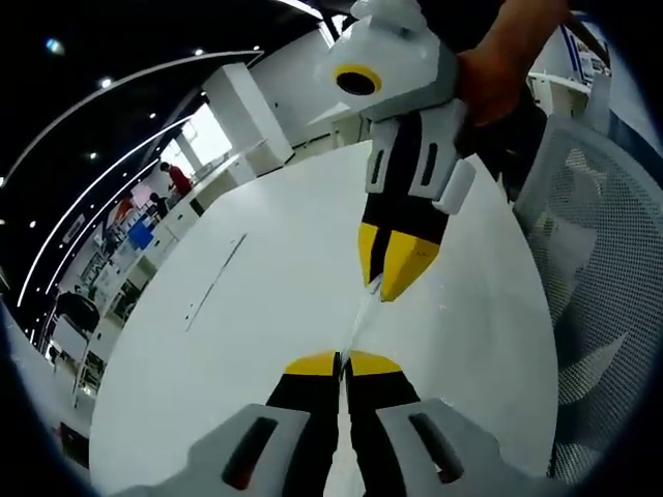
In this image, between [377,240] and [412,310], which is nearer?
[377,240]

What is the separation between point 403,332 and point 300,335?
0.412 feet

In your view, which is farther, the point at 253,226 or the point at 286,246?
the point at 253,226

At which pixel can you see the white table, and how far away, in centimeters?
(238,342), 28.4 centimeters

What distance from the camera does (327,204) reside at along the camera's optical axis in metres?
0.469

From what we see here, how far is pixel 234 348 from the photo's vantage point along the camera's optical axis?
0.278m

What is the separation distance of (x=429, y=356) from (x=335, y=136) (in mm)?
2327

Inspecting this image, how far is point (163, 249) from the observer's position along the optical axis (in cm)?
165.3

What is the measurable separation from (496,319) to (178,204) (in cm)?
319.3

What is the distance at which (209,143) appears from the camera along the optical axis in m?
4.220

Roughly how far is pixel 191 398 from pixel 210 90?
15.807 ft

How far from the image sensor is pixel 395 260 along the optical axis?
0.128m

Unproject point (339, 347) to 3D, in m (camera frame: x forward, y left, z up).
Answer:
(0.226, -0.003, -0.110)

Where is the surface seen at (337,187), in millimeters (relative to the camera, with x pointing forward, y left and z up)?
(513, -1, 145)

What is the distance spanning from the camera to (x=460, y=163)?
93 millimetres

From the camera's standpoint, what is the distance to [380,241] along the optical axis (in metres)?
0.146

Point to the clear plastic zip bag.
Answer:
(359,313)

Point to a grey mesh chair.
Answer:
(591, 311)

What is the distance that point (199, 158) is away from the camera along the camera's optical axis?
15.129ft

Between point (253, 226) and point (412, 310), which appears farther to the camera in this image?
point (253, 226)
